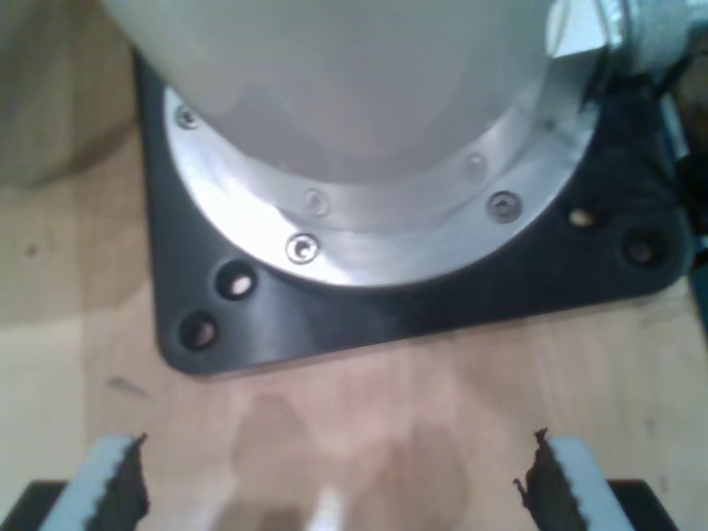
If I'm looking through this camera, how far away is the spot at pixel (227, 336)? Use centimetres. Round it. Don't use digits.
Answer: nineteen centimetres
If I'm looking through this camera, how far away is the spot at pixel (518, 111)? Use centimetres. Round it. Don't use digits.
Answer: sixteen centimetres
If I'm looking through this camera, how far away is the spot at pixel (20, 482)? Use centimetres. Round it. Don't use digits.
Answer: nineteen centimetres
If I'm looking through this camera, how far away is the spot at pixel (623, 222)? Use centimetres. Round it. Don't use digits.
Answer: eighteen centimetres
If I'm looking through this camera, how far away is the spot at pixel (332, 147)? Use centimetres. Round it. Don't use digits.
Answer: thirteen centimetres
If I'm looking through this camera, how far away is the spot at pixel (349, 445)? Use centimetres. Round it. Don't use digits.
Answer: eighteen centimetres
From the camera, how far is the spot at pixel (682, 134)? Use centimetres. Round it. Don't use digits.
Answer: nineteen centimetres
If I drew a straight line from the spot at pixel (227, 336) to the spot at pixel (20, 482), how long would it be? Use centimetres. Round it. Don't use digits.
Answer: seven centimetres
